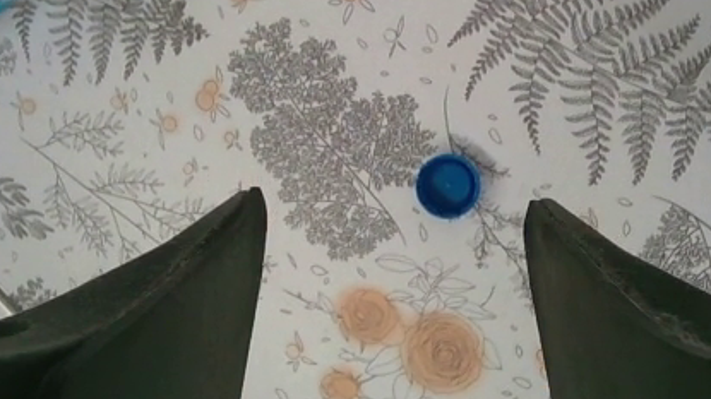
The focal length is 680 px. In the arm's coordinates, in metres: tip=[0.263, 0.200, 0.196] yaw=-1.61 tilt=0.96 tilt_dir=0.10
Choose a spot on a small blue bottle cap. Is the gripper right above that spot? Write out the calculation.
Small blue bottle cap: pixel (446, 185)
Spot straight below the gripper: (473, 190)
Error right in the image: about -0.013 m
Error up in the image: about 0.001 m
Image right, in the arm's axes = (cos(yaw), sin(yaw)) = (cos(-1.61), sin(-1.61)) = (-0.039, -0.999)
Image up, in the arm's axes = (-sin(yaw), cos(yaw)) = (0.999, -0.039)
Move = error right * image right + error up * image up = -0.013 * (-0.039, -0.999) + 0.001 * (0.999, -0.039) = (0.002, 0.013) m
Target = tip + move = (0.263, 0.200) + (0.002, 0.013) = (0.265, 0.213) m
Distance to move = sqrt(0.002^2 + 0.013^2) = 0.013 m
Lined up (within 0.02 m)? 0.013 < 0.02, so yes
